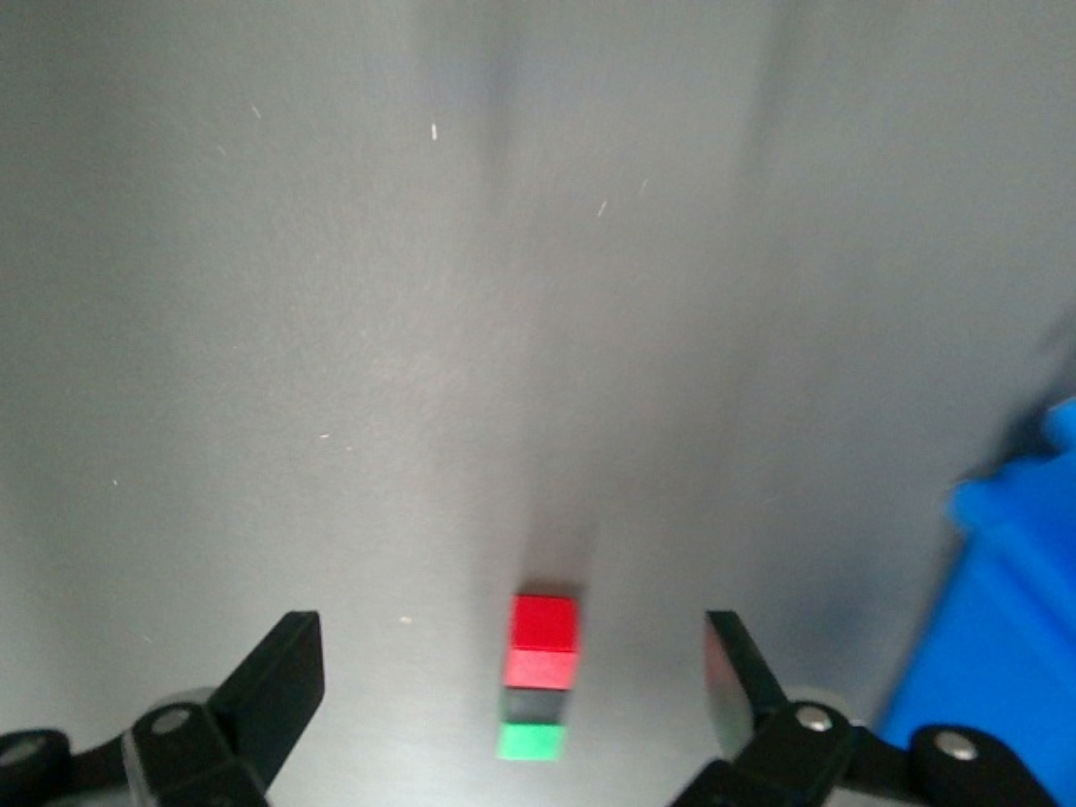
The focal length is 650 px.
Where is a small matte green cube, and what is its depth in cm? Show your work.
Pixel: (525, 740)
Opposite edges: (500, 740), (561, 743)
Apparent size = sqrt((561 - 500)^2 + (743 - 740)^2) = 61 px
Actual size ≈ 3.5 cm
Depth = focal length * actual size / apparent size = 650 * 3.5 / 61 = 37.3 cm
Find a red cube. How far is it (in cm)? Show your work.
Pixel: (543, 638)
Opposite edges: (540, 689), (547, 596)
Apparent size = sqrt((547 - 540)^2 + (689 - 596)^2) = 93 px
Actual size ≈ 4.8 cm
Depth = focal length * actual size / apparent size = 650 * 4.8 / 93 = 33.5 cm
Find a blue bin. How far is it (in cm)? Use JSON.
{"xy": [992, 668], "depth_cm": 33.6}
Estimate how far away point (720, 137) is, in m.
0.245
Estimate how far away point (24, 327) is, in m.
0.268
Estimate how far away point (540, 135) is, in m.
0.241
